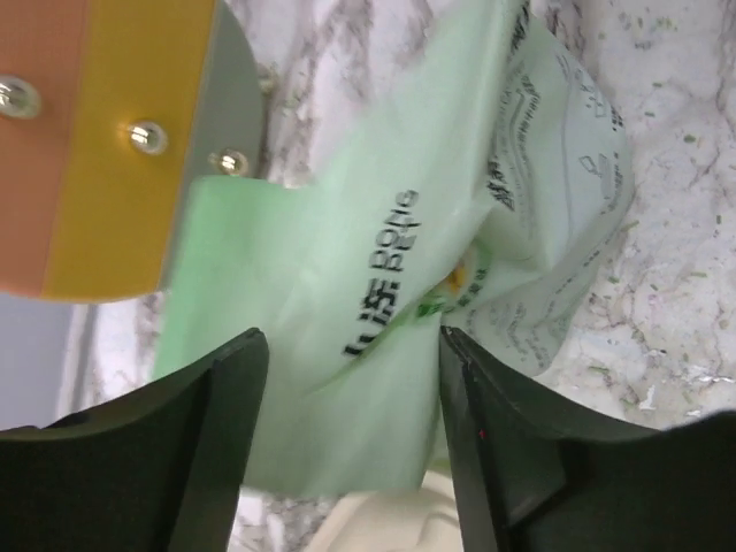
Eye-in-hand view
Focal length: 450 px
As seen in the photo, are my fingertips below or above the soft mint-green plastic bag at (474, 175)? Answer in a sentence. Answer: The fingertips appear below the soft mint-green plastic bag at (474, 175) in the photo.
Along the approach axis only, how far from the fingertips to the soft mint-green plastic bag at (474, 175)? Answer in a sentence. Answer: In the gripper's forward direction, the gap from the tips to the soft mint-green plastic bag at (474, 175) measures 1.4 in.
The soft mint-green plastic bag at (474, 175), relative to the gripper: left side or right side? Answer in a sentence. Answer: For alignment with the soft mint-green plastic bag at (474, 175), the direction of travel is right.
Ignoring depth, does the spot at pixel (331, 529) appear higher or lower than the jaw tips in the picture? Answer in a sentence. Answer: The spot at pixel (331, 529) is lower in the picture.
